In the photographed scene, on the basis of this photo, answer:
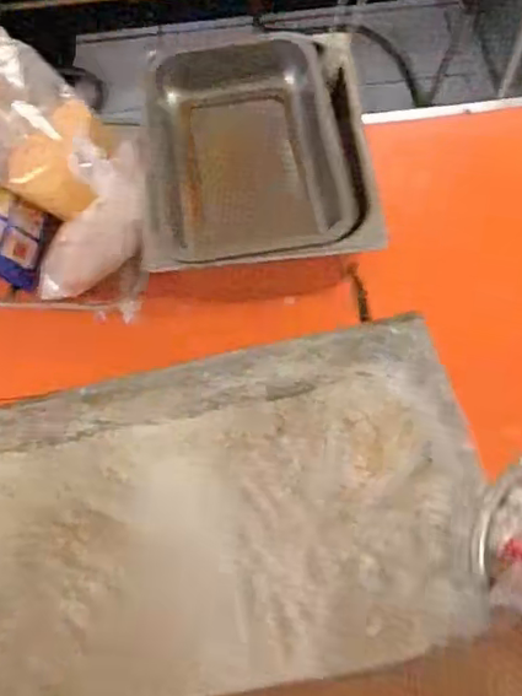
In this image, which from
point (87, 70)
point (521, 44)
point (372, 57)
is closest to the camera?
point (521, 44)

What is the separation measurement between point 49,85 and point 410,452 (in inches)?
23.83

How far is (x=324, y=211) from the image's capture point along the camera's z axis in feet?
2.583

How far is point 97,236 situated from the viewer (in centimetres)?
77.1

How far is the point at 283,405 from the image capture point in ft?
2.623

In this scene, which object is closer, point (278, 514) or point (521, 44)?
point (278, 514)

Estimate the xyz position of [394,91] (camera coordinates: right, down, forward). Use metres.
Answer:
(0.419, -0.806, 2.148)

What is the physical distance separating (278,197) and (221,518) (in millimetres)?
378

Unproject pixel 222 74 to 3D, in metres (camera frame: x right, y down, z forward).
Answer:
(-0.052, -0.375, 0.933)

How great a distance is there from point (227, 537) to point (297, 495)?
86mm

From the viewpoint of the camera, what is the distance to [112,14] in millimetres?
1843

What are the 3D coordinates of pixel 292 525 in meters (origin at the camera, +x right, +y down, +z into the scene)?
(0.033, 0.185, 0.760)

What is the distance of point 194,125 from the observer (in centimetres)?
92.0

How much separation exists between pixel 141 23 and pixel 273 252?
1.420 metres

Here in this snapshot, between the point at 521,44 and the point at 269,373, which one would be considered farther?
the point at 521,44

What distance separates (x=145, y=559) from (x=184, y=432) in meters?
0.138

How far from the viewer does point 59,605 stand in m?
0.749

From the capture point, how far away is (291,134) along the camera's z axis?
0.876 metres

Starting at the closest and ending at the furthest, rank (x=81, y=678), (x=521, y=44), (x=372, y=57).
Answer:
(x=81, y=678), (x=521, y=44), (x=372, y=57)

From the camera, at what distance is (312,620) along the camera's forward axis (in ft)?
2.367

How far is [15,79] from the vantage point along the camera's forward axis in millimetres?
808

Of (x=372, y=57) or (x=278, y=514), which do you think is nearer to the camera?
(x=278, y=514)

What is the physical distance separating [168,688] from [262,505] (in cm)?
19.5
